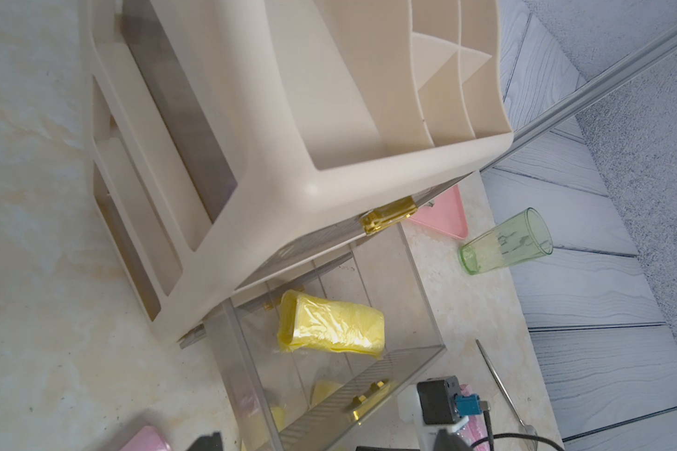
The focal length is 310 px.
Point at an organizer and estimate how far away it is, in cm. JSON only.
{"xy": [353, 97], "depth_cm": 15.4}
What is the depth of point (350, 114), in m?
0.15
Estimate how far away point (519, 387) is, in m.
0.60
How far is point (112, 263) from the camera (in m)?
0.28
